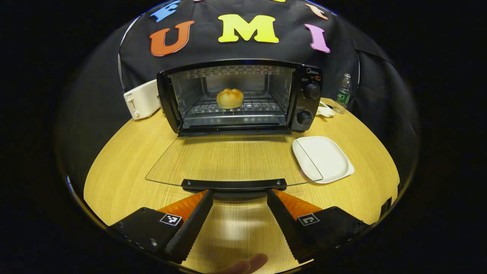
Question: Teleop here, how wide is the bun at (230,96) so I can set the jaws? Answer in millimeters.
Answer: Around 64 mm, I'd say.

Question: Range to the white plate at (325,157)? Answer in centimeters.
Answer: Somewhere near 21.3 cm.

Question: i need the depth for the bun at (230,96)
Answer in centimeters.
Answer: Around 26.4 cm.

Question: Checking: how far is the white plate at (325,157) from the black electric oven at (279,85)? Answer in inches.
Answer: Straight line: 8.6 in.

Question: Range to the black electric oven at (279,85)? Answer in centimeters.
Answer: It's 26.3 cm away.

